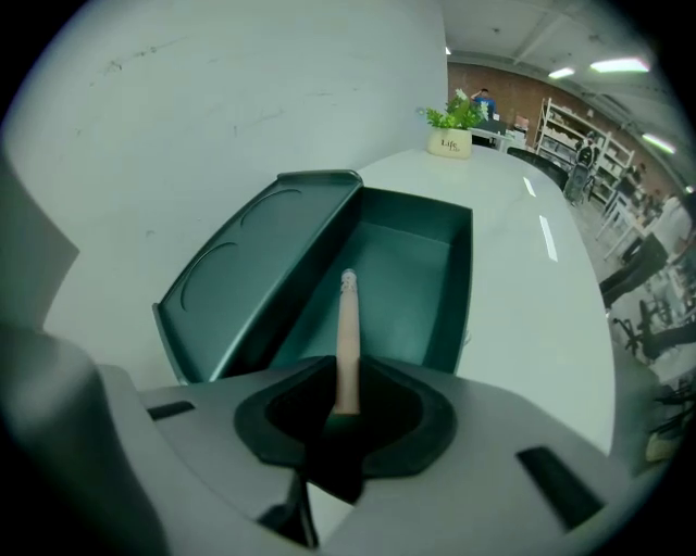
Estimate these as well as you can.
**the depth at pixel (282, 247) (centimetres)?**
Somewhere near 12.9 cm.

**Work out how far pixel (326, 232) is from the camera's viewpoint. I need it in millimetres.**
Around 144 mm.

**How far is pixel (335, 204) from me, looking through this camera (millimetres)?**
151 mm, roughly.

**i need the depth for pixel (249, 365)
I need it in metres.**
0.102 m from the camera.

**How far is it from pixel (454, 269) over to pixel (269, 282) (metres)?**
About 0.167 m.

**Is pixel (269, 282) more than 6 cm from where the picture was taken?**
yes

